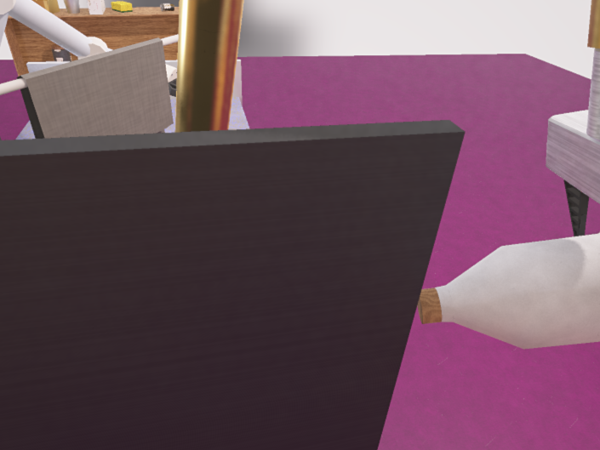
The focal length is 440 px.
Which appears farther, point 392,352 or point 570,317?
point 392,352

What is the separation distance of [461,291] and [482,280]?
0.019 m

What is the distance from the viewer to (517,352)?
65.32 inches

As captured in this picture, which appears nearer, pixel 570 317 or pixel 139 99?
pixel 570 317

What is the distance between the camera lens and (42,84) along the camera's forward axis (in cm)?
51.7

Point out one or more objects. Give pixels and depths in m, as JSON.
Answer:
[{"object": "bottle", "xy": [545, 292], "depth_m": 0.335}]

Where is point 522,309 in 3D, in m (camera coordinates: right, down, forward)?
(0.172, 0.065, 0.339)

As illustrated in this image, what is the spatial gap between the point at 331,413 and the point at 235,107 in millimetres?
1185

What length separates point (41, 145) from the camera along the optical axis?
0.751 ft

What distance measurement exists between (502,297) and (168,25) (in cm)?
243.8

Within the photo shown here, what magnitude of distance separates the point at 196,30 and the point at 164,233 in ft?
0.766

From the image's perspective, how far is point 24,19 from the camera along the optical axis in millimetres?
811

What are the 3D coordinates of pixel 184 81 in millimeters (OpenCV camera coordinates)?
(-117, -146, 440)

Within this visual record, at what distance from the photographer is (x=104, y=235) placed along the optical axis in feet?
0.840

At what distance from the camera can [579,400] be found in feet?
4.930

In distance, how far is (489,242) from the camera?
2.234 m

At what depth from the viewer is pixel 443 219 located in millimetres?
2397

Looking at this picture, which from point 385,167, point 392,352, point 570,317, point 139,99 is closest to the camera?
point 385,167
